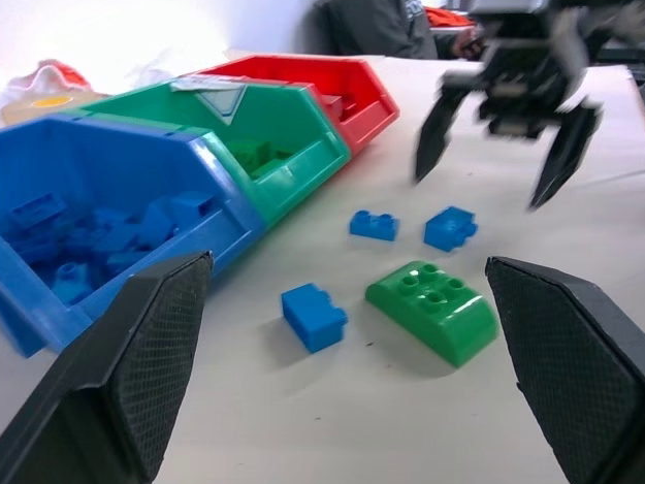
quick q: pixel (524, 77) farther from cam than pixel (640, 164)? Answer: no
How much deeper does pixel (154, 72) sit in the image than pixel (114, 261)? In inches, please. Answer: 14.4 inches
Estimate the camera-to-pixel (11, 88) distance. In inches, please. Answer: 21.9 inches
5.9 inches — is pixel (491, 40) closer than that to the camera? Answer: no
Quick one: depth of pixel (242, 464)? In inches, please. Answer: 5.6 inches
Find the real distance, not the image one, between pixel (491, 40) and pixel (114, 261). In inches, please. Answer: 10.1 inches
